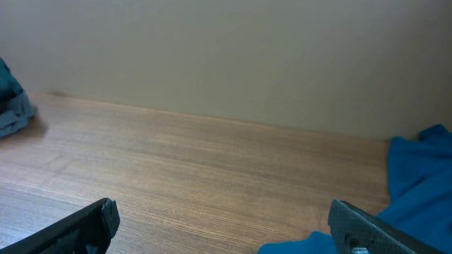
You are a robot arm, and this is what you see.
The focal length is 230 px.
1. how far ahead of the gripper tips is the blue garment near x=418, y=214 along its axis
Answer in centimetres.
17.8 cm
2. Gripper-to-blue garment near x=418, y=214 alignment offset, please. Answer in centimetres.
right: 28.2 cm, then down: 18.2 cm
